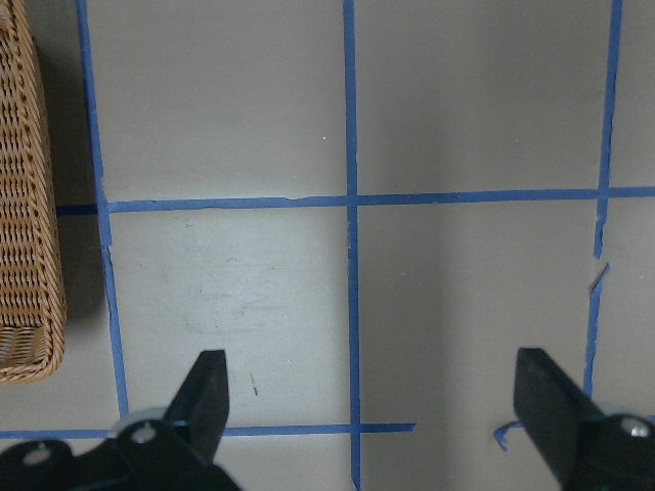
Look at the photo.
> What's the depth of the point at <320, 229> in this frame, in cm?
46.2cm
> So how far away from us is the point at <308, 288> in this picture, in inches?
18.6in
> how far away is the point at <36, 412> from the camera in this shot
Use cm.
49.4cm
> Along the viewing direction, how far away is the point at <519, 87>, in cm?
44.0cm
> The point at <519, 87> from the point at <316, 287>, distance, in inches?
10.5in
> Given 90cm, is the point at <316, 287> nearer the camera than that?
yes
